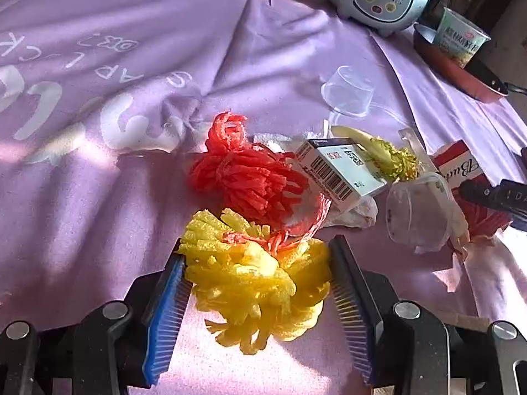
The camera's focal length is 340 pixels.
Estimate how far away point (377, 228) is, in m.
0.23
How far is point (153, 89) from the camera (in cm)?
25.2
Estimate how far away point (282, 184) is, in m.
0.18
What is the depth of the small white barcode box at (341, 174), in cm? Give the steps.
Real span ≈ 4.3 cm
Endpoints: (317, 138), (359, 200)
Apparent span = √((359 - 317)² + (200 - 138)²) = 75 px
Distance from the camera = focal length × real span / apparent span = 340 × 4.3 / 75 = 19.5 cm
